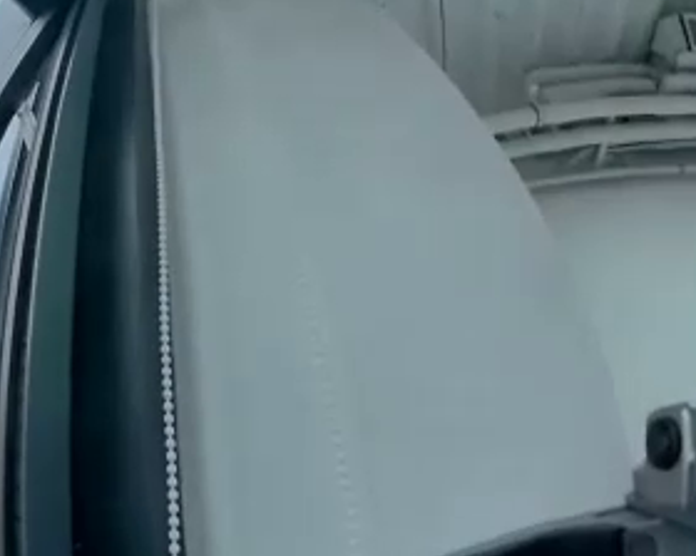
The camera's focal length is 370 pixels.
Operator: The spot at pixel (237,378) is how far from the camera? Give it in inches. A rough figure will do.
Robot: About 8 in.
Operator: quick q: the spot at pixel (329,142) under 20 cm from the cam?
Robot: nope
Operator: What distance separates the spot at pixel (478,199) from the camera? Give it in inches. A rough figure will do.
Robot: Estimated at 9 in.
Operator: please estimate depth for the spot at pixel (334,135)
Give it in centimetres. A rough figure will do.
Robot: The spot at pixel (334,135) sits about 28 cm away.
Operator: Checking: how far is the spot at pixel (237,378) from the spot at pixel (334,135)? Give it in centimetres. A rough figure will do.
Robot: About 18 cm.
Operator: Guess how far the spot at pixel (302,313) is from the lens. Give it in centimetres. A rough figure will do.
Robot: 22 cm from the camera.
